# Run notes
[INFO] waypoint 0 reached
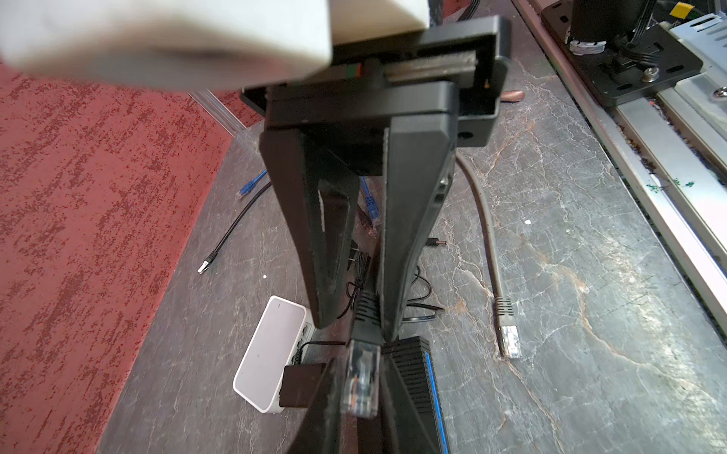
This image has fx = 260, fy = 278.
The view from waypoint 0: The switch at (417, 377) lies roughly 132mm from the fingertips.
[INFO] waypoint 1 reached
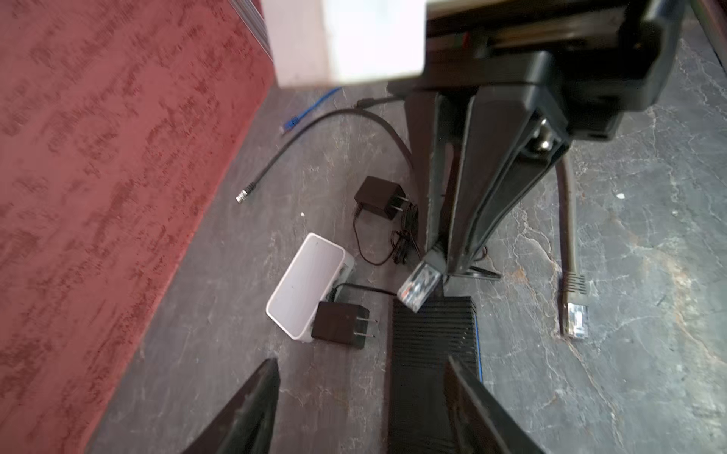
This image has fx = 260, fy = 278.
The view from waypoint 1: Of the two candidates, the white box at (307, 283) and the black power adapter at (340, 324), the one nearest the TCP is the black power adapter.
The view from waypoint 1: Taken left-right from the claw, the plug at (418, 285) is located 29mm right.
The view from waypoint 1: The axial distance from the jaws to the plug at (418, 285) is 38mm.
